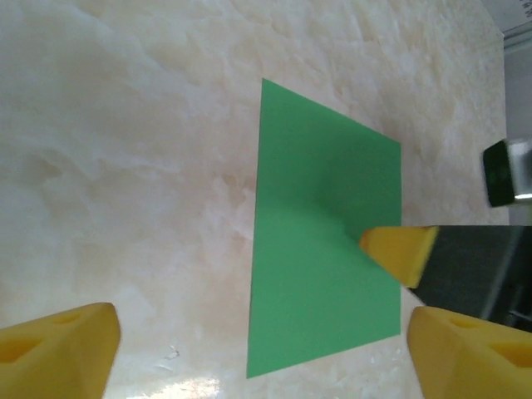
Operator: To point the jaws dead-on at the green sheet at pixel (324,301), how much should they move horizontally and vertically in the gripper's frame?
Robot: In the gripper's frame, pointing the fingers straight at the green sheet at pixel (324,301) calls for a shift of 48 millimetres right and 107 millimetres down.
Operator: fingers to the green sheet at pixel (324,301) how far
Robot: Right now, the green sheet at pixel (324,301) is 171 millimetres from the gripper tips.
